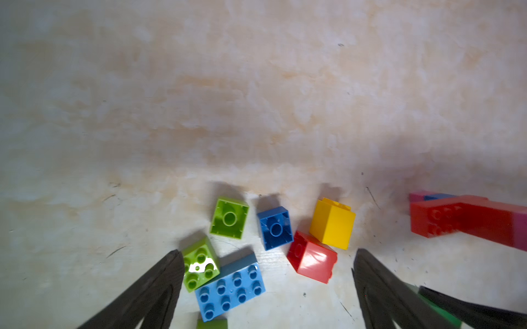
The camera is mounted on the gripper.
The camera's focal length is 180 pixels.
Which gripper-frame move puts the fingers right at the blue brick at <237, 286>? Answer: Left 1.1 inches; down 3.8 inches; forward 1.7 inches
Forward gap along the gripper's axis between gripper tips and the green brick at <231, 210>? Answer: 3.0 inches
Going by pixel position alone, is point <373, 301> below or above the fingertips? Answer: Below
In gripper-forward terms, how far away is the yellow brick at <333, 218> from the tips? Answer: 3.4 inches
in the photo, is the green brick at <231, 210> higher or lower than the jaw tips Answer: Higher
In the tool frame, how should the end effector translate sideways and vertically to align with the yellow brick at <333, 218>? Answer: Right 2.9 inches; down 2.1 inches
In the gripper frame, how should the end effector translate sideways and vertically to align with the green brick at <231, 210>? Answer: Left 1.3 inches; down 1.4 inches
